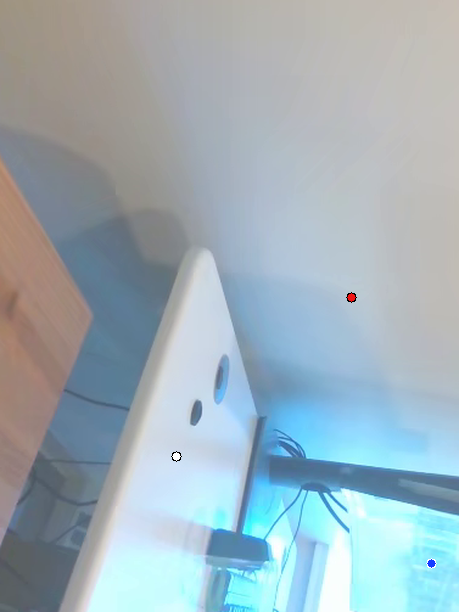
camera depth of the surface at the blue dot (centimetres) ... 139.4
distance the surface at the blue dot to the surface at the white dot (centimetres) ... 73.6
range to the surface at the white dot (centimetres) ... 86.8
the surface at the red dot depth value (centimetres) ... 102.1
